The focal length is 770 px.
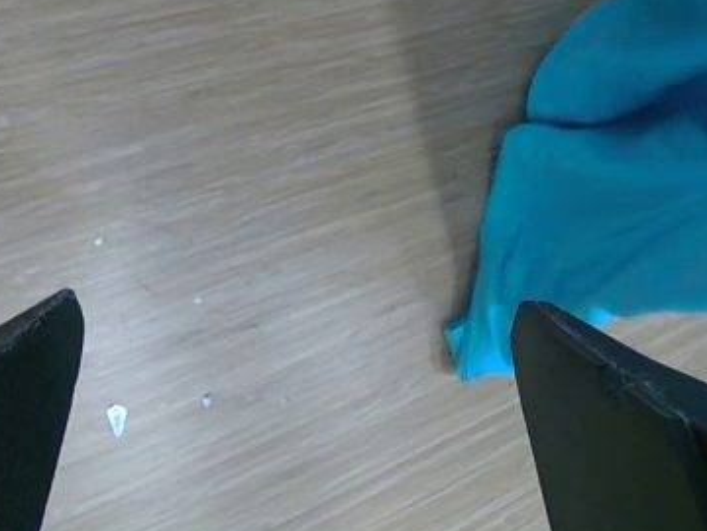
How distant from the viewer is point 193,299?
0.40 metres

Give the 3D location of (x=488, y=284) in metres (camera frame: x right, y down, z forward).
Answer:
(0.079, 0.010, 0.460)

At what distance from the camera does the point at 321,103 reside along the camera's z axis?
0.42 meters

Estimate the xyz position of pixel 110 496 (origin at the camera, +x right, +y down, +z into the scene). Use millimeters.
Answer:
(-122, 116, 391)

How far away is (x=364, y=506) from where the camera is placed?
0.47 metres

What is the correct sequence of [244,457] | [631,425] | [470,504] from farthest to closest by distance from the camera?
1. [470,504]
2. [244,457]
3. [631,425]

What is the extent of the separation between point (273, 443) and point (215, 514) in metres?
0.05

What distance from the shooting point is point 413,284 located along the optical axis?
1.517 feet

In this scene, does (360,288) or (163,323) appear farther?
(360,288)

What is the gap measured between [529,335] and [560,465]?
2.4 centimetres

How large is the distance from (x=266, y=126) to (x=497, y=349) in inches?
7.50

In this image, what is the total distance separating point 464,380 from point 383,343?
6.1 cm

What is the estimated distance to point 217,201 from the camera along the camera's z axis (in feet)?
1.31

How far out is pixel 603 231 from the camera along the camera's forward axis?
422mm

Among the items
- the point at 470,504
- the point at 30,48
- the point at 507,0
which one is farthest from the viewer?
the point at 470,504

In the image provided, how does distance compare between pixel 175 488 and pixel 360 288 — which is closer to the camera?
pixel 175 488

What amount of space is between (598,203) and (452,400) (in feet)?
0.49

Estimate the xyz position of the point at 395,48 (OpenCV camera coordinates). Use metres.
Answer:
(0.024, -0.125, 0.438)

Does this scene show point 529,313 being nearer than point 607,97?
Yes

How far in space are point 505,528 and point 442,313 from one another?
15.6cm

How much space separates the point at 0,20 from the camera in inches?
13.30

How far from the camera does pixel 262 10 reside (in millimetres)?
397

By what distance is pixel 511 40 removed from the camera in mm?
477
